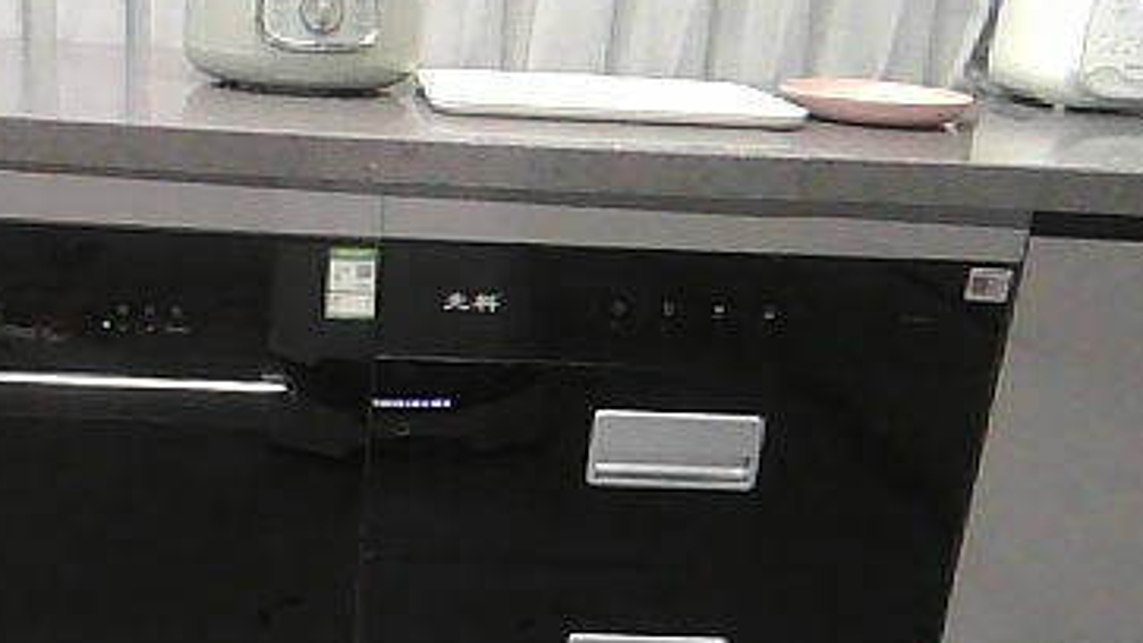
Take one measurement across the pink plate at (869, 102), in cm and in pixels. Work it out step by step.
True size ≈ 18.2 cm
Edges: (795, 102), (971, 102)
Size in pixels = 971 - 795 = 176 px
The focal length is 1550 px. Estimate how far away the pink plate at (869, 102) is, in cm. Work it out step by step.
Distance from the camera = focal length · true size / size in pixels = 1550 · 18.2 / 176 = 160.3 cm
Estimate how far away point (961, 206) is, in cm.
140.4
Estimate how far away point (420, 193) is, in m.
1.379
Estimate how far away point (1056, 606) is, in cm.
157.7
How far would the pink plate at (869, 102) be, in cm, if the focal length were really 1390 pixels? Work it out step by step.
Distance from the camera = focal length · true size / size in pixels = 1390 · 18.2 / 176 = 143.7 cm
